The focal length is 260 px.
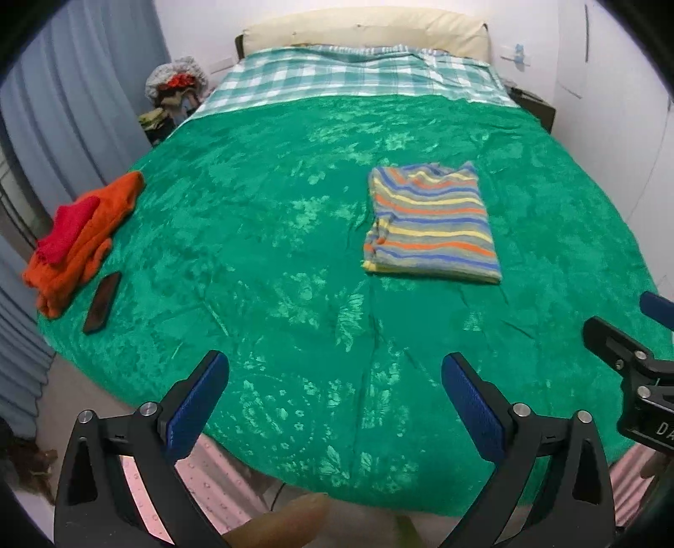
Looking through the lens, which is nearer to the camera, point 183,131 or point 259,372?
point 259,372

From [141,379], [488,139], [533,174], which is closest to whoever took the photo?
[141,379]

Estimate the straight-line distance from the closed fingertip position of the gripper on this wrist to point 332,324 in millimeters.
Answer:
179

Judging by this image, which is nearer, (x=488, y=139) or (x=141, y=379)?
(x=141, y=379)

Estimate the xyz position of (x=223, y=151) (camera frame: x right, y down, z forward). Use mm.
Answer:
(-347, -405, 693)

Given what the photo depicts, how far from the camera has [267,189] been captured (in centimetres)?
50.1

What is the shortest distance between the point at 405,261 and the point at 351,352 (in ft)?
0.43

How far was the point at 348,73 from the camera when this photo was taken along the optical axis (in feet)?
3.55

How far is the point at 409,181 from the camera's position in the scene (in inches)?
16.62

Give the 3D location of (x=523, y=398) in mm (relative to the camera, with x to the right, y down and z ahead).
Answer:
(213, 133, 211)

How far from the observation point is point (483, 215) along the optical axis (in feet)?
1.13

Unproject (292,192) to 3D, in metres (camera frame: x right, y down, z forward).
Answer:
(-0.079, -0.169, 0.482)

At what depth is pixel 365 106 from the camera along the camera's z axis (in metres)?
0.80

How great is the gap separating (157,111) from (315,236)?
2240mm

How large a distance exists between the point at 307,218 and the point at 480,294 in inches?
11.57

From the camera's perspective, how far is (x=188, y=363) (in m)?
0.29

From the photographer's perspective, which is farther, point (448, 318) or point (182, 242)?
point (182, 242)

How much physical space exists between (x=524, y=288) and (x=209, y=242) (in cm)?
51.4

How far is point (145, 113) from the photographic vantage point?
140.0 cm

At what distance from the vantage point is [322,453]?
221 mm

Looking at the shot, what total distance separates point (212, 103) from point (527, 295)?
5.847 ft

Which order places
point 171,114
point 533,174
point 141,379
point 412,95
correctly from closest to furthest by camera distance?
point 141,379, point 533,174, point 412,95, point 171,114

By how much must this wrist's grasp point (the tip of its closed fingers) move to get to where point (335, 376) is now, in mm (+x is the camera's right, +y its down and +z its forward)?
(2, 70, 138)

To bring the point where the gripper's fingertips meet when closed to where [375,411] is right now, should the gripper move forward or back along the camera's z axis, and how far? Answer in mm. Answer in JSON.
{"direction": "forward", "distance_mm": 111}

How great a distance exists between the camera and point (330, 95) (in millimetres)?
955

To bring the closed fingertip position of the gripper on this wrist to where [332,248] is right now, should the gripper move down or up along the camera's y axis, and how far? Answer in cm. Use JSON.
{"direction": "up", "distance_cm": 8.1}

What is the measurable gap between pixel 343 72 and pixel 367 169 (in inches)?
42.60
